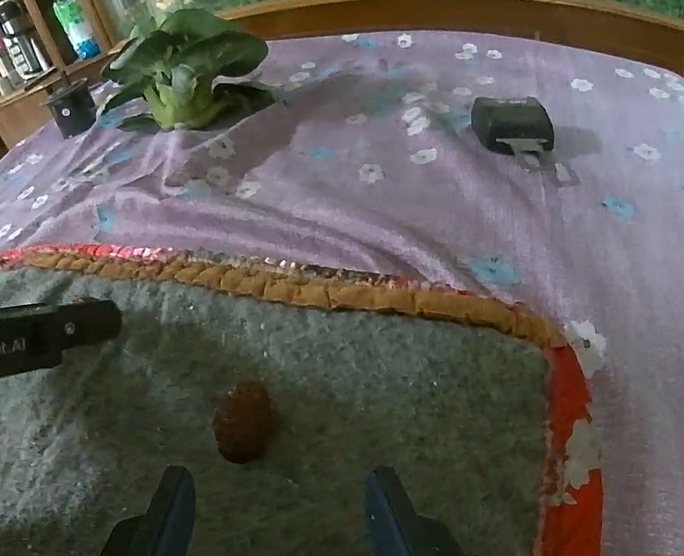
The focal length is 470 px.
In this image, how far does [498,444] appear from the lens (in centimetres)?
13.5

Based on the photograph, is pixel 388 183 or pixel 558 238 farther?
pixel 388 183

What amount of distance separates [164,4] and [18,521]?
4.912ft

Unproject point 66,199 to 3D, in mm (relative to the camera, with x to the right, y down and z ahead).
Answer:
(-231, -77, 347)

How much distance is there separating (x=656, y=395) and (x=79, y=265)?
29.7cm

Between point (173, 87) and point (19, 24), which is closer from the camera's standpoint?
point (173, 87)

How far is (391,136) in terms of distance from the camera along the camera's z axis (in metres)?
0.317

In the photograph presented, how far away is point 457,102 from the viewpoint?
352 mm

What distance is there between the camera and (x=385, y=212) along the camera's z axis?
0.249m

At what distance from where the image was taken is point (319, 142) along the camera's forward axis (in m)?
0.327

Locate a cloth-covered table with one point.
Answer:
[682,295]

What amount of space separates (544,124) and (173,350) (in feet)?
0.839

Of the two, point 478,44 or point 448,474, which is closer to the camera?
point 448,474

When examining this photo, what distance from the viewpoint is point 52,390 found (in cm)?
18.4

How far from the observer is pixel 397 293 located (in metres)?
0.182

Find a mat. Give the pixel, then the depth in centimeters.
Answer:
[344,430], 15.1 centimeters

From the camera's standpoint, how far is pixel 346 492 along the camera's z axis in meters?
0.134

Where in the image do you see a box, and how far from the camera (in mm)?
(511,125), 272 mm

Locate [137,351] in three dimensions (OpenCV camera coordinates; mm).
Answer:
(-91, 31, 193)

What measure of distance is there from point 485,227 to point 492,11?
103.2 cm
